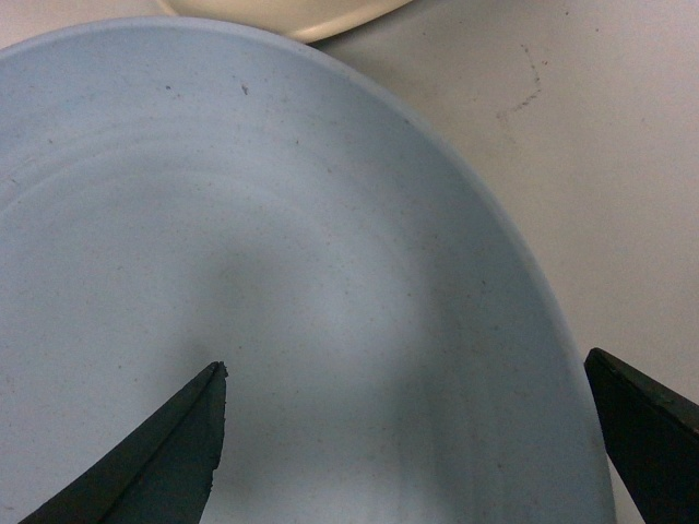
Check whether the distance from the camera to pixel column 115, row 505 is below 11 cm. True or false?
true
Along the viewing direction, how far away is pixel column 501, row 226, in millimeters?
88 mm
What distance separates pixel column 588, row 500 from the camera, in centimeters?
8.0 cm
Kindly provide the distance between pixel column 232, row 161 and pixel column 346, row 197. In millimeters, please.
37 mm
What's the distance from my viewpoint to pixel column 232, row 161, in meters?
0.127 m
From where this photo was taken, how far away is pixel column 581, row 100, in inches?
4.6 in
